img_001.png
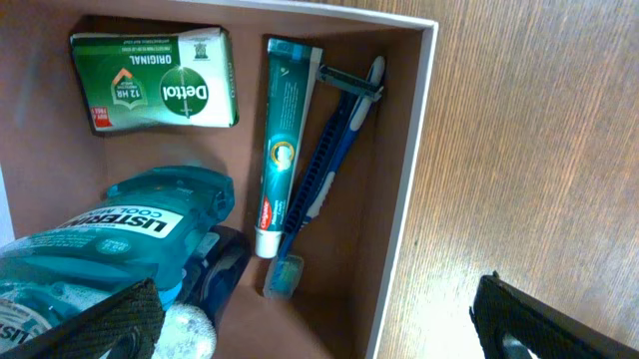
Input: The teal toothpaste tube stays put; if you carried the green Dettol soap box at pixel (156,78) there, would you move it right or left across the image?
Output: Right.
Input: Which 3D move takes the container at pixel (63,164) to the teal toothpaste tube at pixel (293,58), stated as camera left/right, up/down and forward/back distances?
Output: 136 millimeters to the right / 66 millimeters up / 11 millimeters forward.
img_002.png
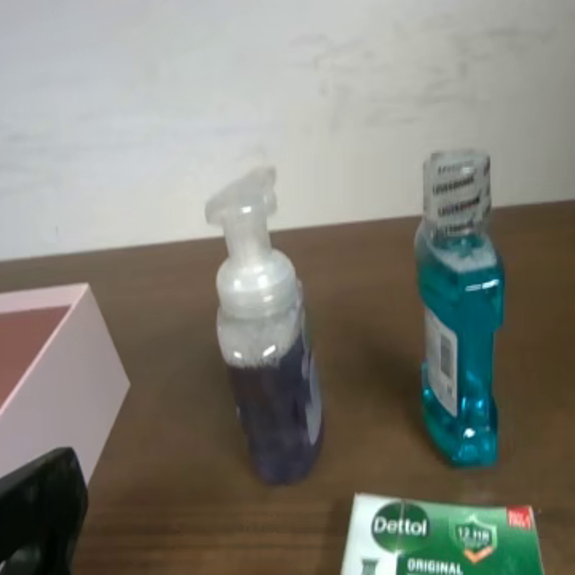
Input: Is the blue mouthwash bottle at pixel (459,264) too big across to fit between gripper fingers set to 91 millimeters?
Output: No.
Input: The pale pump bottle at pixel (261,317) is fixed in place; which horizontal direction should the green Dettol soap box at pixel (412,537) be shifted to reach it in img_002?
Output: Left.
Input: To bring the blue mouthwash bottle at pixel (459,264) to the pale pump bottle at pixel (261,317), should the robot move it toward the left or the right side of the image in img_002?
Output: Left.
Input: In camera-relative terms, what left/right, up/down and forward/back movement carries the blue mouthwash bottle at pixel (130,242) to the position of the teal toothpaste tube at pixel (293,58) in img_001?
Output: 61 millimeters to the right / 101 millimeters up / 71 millimeters forward.
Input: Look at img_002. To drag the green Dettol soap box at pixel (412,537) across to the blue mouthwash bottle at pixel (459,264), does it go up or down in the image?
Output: Up.
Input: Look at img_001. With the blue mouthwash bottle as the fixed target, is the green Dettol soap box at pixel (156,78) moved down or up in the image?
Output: Down.
